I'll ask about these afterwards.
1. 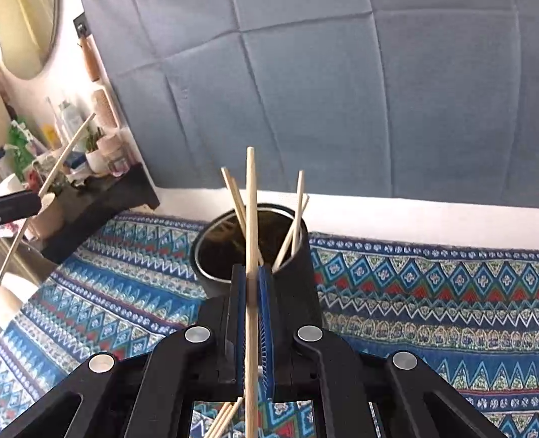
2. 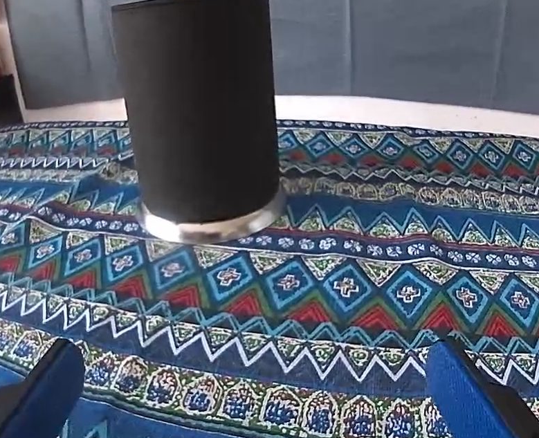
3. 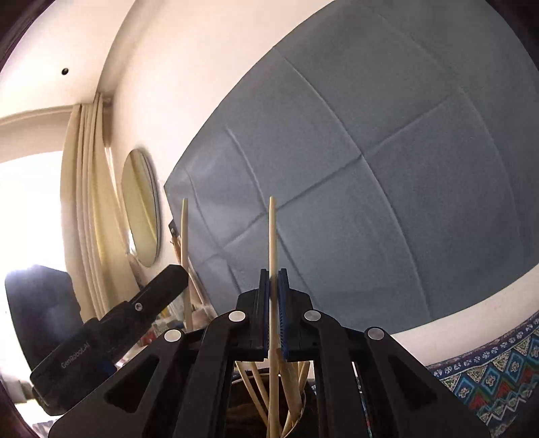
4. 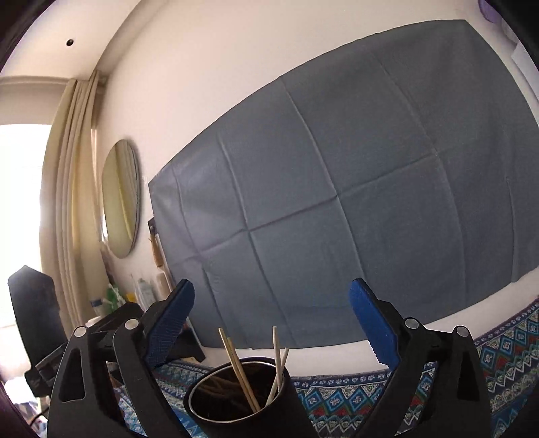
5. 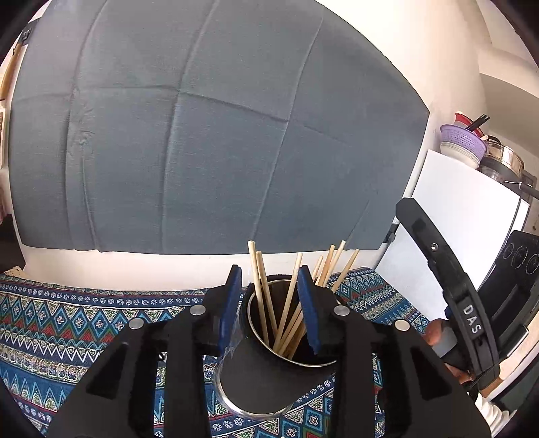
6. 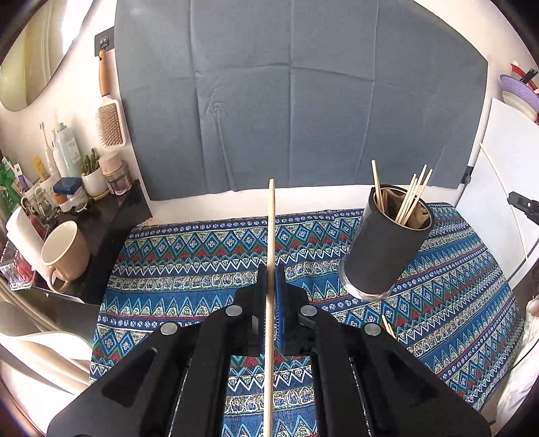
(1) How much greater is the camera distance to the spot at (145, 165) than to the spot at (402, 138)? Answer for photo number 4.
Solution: Roughly 38.8 centimetres.
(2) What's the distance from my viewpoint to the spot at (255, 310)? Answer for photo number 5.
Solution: Roughly 16.8 centimetres.
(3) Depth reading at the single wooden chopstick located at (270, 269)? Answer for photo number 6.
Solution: Roughly 12.0 centimetres.
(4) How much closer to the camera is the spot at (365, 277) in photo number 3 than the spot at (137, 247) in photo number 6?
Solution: 7.4 centimetres.
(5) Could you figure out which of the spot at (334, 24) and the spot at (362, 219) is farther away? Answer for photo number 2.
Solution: The spot at (334, 24).
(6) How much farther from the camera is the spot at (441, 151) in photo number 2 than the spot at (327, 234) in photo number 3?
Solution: 6.9 centimetres.
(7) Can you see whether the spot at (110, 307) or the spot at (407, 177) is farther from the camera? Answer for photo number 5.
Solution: The spot at (407, 177).
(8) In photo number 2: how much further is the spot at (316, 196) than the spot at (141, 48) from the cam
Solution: Roughly 10.1 centimetres.
